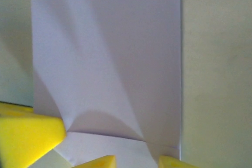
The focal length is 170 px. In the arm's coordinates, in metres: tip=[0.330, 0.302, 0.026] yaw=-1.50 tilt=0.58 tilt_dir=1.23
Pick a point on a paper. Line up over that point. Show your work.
Paper: pixel (109, 63)
Spot straight below the gripper: (147, 154)
Error right in the picture ~ -0.025 m
Error up in the picture ~ 0.053 m
Picture right, in the arm's axes = (cos(yaw), sin(yaw)) = (cos(-1.50), sin(-1.50)) = (0.071, -0.997)
Picture up, in the arm's axes = (-sin(yaw), cos(yaw)) = (0.997, 0.071)
Move = error right * picture right + error up * picture up = -0.025 * (0.071, -0.997) + 0.053 * (0.997, 0.071) = (0.051, 0.029) m
New position = tip + move = (0.330, 0.302) + (0.051, 0.029) = (0.381, 0.331) m
Length of the move = sqrt(0.051**2 + 0.029**2) = 0.059 m
Lined up before the move (within 0.02 m)? 0.059 >= 0.02, so no
